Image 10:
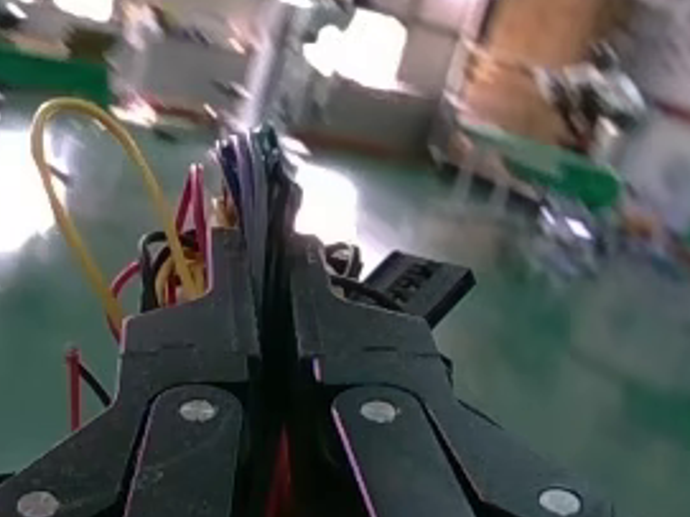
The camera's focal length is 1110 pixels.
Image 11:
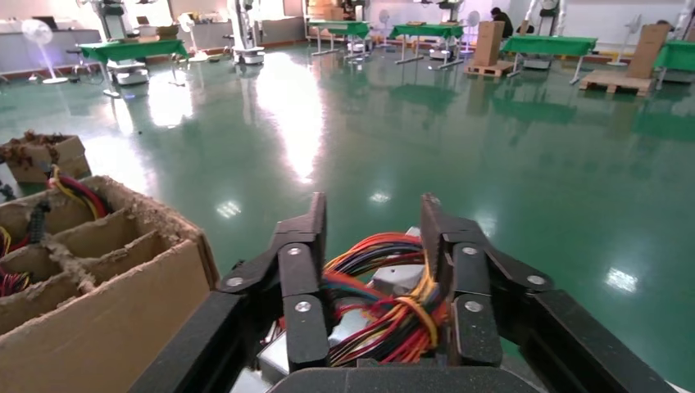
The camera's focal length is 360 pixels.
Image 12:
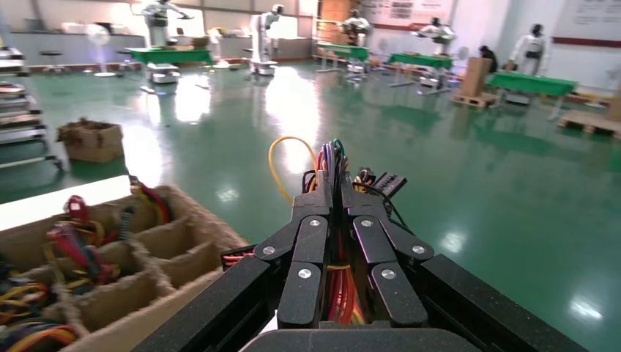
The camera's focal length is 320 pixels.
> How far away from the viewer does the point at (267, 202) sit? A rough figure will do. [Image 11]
8 feet
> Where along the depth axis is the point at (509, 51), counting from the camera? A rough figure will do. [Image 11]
22 feet
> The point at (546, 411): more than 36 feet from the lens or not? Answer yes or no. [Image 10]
no
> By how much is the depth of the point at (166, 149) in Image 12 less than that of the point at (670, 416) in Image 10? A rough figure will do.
8 feet
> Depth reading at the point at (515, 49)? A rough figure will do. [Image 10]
34 feet
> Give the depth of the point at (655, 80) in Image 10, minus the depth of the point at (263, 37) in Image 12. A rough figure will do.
7 feet
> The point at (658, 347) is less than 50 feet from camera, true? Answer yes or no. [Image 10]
yes
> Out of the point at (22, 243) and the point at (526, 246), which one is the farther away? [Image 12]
the point at (526, 246)
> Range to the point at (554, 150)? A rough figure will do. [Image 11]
11 feet
